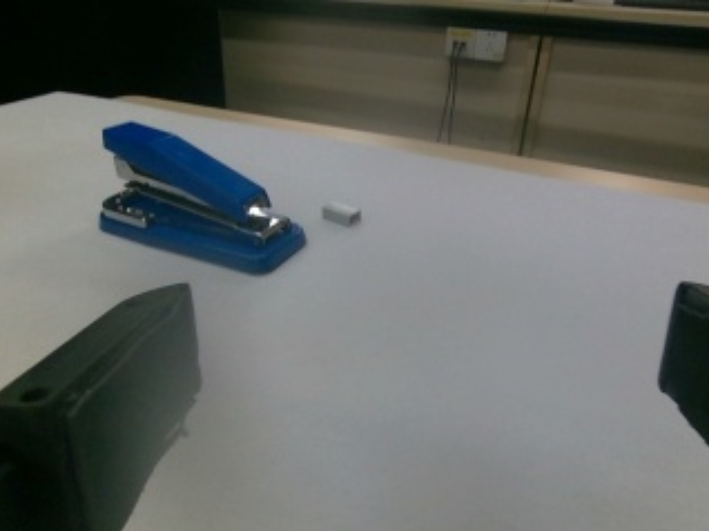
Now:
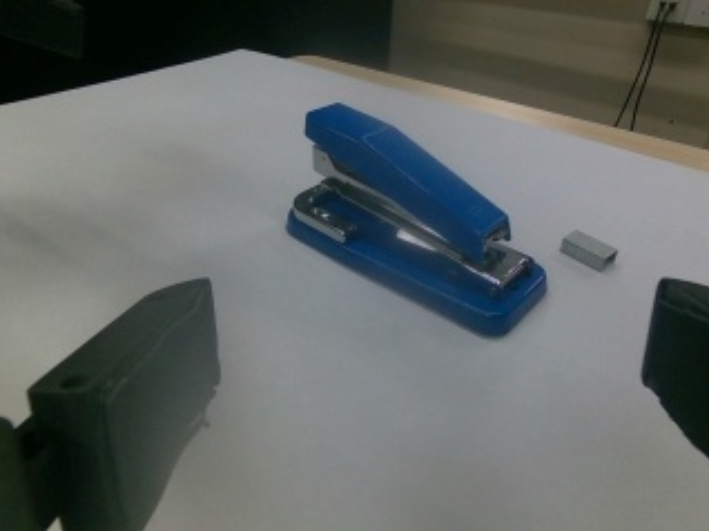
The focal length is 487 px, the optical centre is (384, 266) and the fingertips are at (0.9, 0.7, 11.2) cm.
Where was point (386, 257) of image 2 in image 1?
[180, 233]
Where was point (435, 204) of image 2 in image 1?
[207, 184]
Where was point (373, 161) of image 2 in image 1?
[158, 159]
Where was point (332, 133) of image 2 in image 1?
[126, 143]
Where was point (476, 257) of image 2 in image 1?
[241, 220]
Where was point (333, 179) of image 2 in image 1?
[134, 182]
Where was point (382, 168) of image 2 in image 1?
[165, 163]
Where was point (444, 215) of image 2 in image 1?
[213, 191]
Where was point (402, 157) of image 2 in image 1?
[181, 155]
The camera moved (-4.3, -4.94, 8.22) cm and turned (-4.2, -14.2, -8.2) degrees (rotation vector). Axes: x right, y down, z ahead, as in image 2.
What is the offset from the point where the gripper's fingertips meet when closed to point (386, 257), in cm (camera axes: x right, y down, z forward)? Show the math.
In image 1: (180, 233)
Lens distortion: small
Without the rotation = (180, 233) rotated by (4.2, 14.2, 8.2) degrees = (318, 181)
Parallax in y = 181 − 257 = -76 px
Pixels from centre = 181 − 266 = -85 px
Depth = (focal length × move down − pixels from centre × move ahead) ÷ parallax = (487 × (-4.94) − (-85) × 8.22) ÷ (-76) = (-2405.78 − (-698.7)) ÷ (-76) = -1707.08 ÷ (-76) = 22.5 cm
Right of the camera = (x − centre x) × depth ÷ focal length = (386 − 384) × 22.5 ÷ 487 = 0.1 cm
Down from the camera = (y − centre y) × depth ÷ focal length = (257 − 266) × 22.5 ÷ 487 = -0.4 cm
Offset = (right, down, depth) − fingertips = (0.1, -0.4, 22.5) − (0.9, 0.7, 11.2) = (-0.8, -1.1, 11.3) cm
Between the fingers? no
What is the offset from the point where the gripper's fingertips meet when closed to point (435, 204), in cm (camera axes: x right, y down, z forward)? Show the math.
In image 1: (207, 184)
Lens distortion: small
Without the rotation = (207, 184) rotated by (4.2, 14.2, 8.2) degrees = (348, 137)
Parallax in x = 348 − 435 = -87 px
Pixels from centre = 348 − 384 = -36 px
Depth = (focal length × move right − pixels from centre × move ahead) ÷ parallax = (487 × (-4.3) − (-36) × 8.22) ÷ (-87) = (-2094.1 − (-295.92)) ÷ (-87) = -1798.18 ÷ (-87) = 20.7 cm
Right of the camera = (x − centre x) × depth ÷ focal length = (435 − 384) × 20.7 ÷ 487 = 2.2 cm
Down from the camera = (y − centre y) × depth ÷ focal length = (204 − 266) × 20.7 ÷ 487 = -2.6 cm
Offset = (right, down, depth) − fingertips = (2.2, -2.6, 20.7) − (0.9, 0.7, 11.2) = (1.3, -3.3, 9.5) cm
Between the fingers? no
